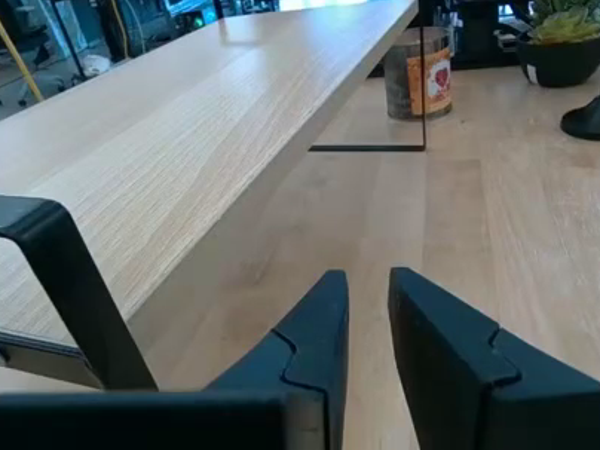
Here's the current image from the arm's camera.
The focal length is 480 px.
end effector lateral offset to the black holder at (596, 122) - Right 10.1 inches.
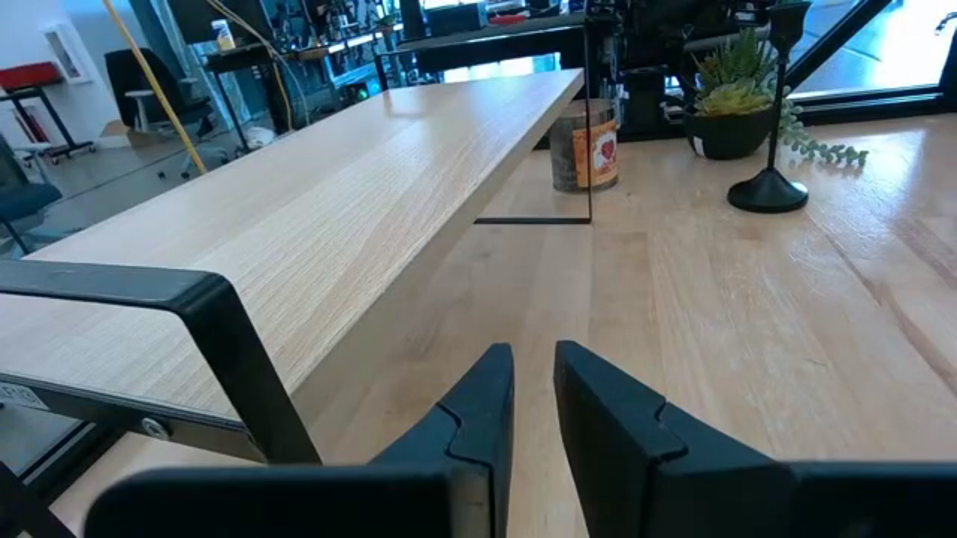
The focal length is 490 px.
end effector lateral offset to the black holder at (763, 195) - Right 10.1 inches.
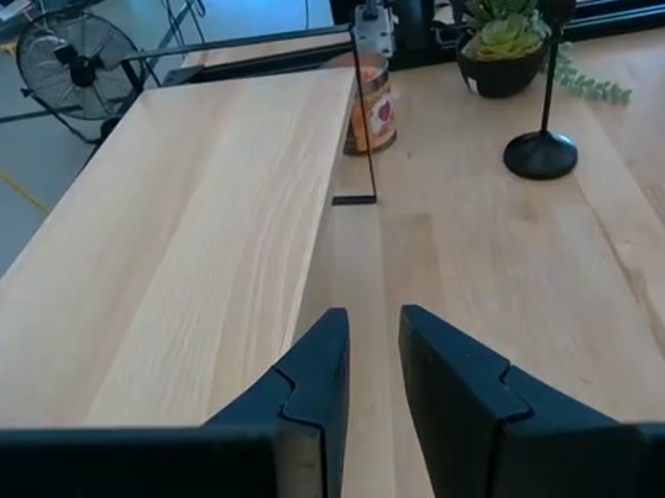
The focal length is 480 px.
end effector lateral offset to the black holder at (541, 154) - Right 7.9 inches.
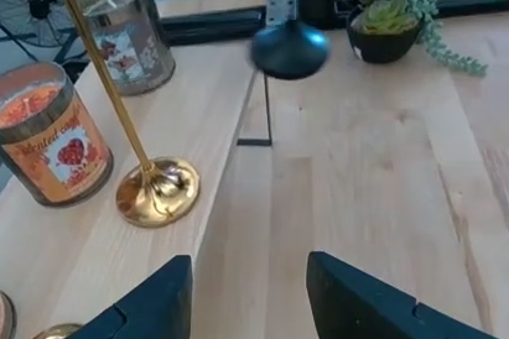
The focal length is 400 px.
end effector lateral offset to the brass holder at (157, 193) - Left 1.9 inches.
